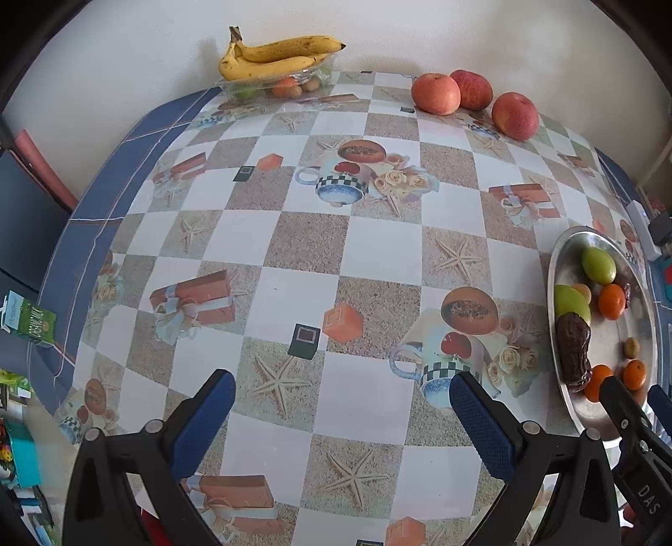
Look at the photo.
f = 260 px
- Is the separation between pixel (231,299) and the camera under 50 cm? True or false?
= true
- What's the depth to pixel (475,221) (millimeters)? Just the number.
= 222
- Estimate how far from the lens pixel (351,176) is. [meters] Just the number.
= 0.245
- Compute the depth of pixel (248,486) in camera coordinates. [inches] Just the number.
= 5.9
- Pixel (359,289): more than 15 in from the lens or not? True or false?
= false
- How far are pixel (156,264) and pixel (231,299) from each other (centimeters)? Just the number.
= 11.1
